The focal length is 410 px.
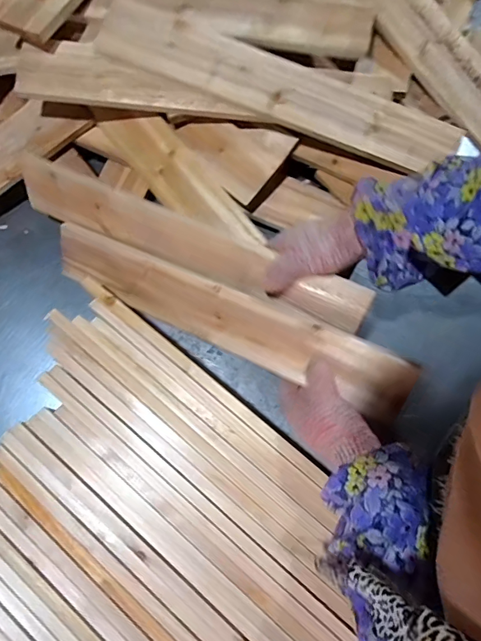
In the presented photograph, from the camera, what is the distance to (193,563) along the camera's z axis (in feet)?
1.49

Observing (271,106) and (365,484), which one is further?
(271,106)

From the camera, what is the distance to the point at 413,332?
1.960ft

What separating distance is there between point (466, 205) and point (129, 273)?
39.4cm

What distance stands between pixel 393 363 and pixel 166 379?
0.863ft

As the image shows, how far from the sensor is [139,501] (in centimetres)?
46.9

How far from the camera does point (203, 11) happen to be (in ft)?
1.85

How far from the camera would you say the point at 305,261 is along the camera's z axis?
432 millimetres

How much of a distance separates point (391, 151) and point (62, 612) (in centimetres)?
67.3

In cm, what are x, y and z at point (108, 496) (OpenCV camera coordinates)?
(-15.0, 20.0, 47.0)

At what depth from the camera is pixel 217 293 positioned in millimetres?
501

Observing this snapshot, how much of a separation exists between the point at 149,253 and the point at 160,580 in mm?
385

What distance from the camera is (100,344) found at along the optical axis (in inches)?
20.35

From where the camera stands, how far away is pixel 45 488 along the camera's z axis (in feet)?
1.55

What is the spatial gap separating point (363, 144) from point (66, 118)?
42.3cm

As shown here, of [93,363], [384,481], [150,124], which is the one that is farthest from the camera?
[150,124]

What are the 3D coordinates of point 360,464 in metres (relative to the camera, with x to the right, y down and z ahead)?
(0.115, 0.138, 0.397)

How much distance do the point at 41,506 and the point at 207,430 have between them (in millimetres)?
203

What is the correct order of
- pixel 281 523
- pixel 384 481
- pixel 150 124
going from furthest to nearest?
1. pixel 150 124
2. pixel 281 523
3. pixel 384 481

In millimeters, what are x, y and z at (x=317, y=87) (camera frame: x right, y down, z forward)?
(103, -313, 556)

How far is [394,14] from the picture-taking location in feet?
1.91

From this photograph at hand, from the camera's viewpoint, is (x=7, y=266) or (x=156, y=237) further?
(x=7, y=266)
